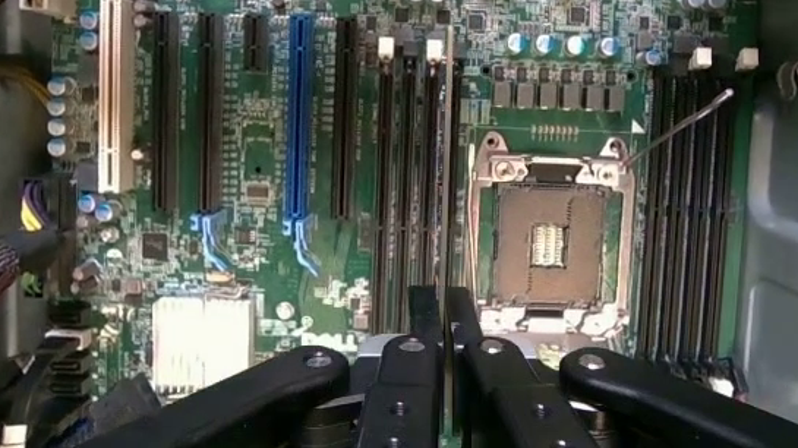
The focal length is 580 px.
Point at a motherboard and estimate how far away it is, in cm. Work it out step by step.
Pixel: (312, 120)
Opposite edges: (55, 161), (749, 116)
Span in pixels = sqrt((749 - 55)**2 + (161 - 116)**2) = 695 px
True span ~ 32.1 cm
Distance = focal length * true span / span in pixels = 580 * 32.1 / 695 = 26.8 cm
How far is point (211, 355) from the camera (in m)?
0.263
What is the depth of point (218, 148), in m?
0.263
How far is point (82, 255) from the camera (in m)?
0.268
